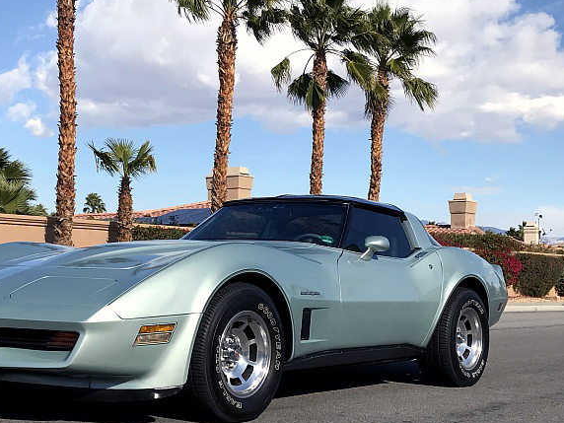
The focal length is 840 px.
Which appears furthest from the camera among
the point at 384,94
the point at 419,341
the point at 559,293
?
the point at 559,293

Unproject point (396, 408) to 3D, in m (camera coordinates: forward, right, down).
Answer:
(5.59, 0.76, 1.31)

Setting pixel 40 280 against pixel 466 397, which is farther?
pixel 466 397

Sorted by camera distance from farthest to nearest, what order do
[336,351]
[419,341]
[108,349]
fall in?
[419,341] → [336,351] → [108,349]

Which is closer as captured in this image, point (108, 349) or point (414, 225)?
point (108, 349)

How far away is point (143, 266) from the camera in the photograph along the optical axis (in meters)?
4.60

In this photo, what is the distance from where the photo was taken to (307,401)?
18.5 feet

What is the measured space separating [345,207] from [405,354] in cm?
119

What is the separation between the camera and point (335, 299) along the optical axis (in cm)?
538

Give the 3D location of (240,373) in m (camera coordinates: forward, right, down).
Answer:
(4.80, -0.24, 0.93)

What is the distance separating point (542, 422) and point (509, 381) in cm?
199

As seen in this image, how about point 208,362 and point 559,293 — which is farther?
point 559,293

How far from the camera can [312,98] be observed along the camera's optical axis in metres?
25.1

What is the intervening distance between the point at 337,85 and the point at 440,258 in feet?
65.9

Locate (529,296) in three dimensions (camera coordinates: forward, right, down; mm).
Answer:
(32719, 9470, 3264)

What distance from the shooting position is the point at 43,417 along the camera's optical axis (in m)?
4.61

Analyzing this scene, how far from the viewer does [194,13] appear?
2183cm

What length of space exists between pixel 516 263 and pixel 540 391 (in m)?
25.2

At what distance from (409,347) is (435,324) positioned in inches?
15.1

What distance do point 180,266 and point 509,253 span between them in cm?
2799

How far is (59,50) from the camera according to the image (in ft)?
62.4

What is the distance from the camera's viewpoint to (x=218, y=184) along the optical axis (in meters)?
21.0

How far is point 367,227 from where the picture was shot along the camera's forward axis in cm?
637
